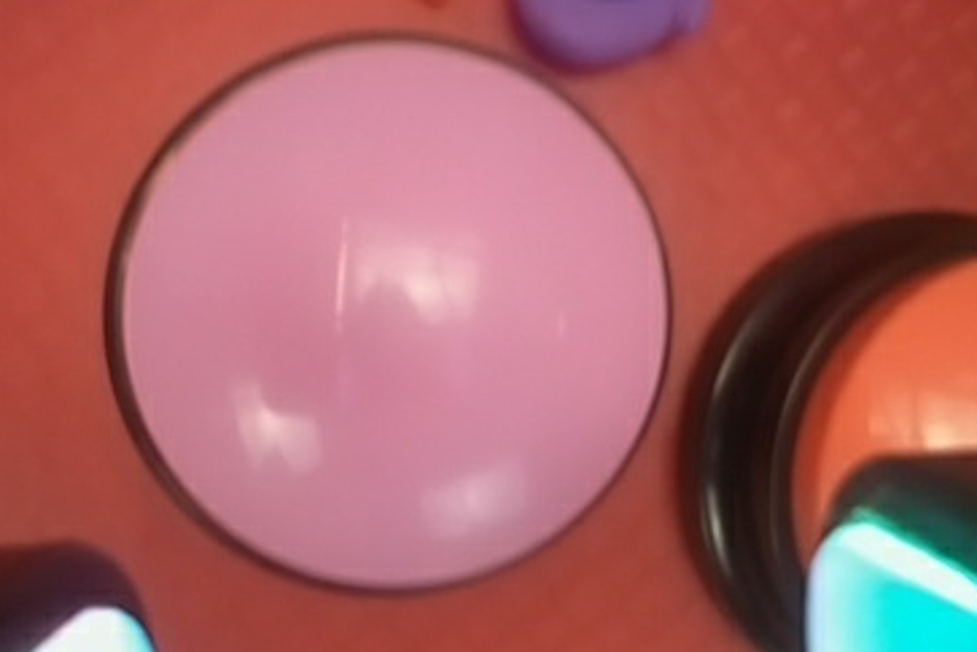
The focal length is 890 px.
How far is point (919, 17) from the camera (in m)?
0.160
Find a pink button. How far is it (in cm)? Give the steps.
Position in the image: (388, 308)
Edges: (196, 117), (586, 507)
Size in pixels = sqrt((586 - 196)^2 + (507 - 117)^2) = 552 px
Physical size: about 7.2 cm
Distance = focal length * physical size / size in pixels = 890 * 7.2 / 552 = 11.6 cm
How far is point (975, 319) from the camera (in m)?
0.124
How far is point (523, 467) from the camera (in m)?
0.116
